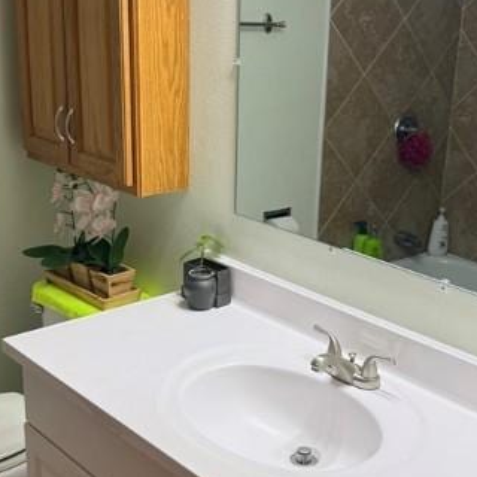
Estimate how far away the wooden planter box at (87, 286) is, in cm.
207.2
